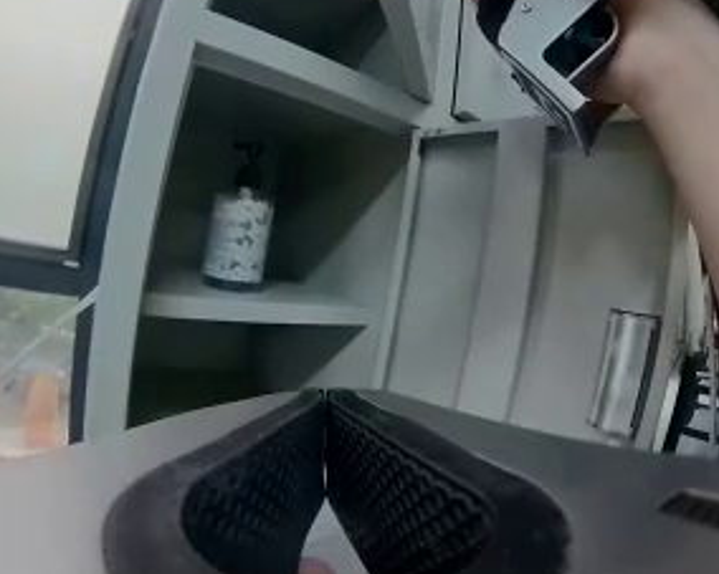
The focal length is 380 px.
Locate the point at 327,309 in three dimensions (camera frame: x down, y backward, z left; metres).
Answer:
(0.026, -0.429, 0.035)

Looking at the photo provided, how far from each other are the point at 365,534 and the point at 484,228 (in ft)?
1.002

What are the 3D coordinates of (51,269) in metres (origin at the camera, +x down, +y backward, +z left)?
(-0.011, -0.740, 0.716)

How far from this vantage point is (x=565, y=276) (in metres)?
0.315

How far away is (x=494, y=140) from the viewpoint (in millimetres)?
344

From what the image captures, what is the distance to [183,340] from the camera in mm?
674

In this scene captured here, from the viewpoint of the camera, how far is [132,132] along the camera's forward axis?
0.229m

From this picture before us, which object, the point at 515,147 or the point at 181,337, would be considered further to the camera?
the point at 181,337

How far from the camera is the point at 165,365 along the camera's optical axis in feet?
2.178

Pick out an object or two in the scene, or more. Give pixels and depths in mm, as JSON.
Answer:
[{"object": "shelf", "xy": [244, 307], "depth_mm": 369}, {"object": "small bottle", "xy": [239, 236], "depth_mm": 401}]

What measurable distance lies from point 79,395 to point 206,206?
0.626 metres

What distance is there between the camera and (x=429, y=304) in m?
0.392

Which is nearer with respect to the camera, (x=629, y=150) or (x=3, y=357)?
(x=629, y=150)

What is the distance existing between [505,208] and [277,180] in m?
0.473

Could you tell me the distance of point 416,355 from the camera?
400mm

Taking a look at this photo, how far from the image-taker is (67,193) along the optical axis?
74.3cm

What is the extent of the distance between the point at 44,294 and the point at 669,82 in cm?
109.3

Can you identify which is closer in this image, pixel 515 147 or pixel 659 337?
pixel 659 337
